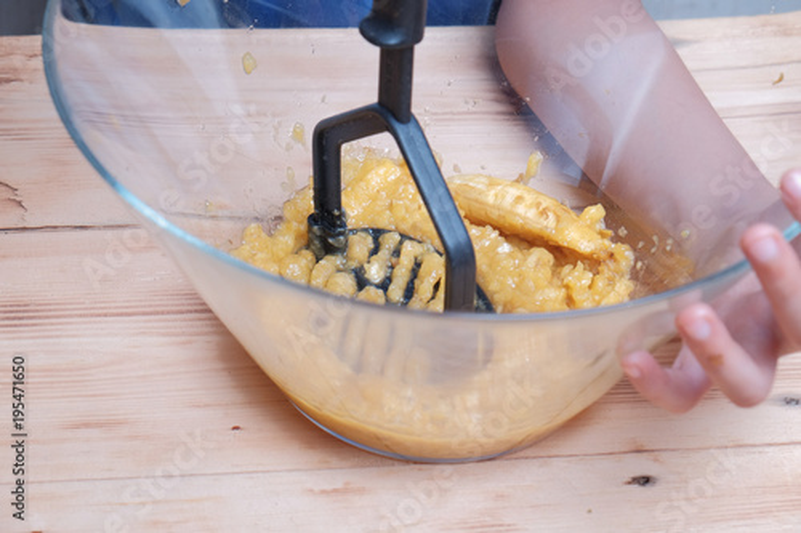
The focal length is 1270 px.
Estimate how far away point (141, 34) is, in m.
0.491
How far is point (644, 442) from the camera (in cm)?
47.4
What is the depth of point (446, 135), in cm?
56.6
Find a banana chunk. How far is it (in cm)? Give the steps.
Pixel: (531, 215)
Edges: (449, 186), (611, 244)
Apparent span = √((611 - 449)² + (244 - 186)²) = 172 px
Real span ≈ 7.0 cm
Distance = focal length · real span / apparent span = 1270 · 7.0 / 172 = 51.7 cm
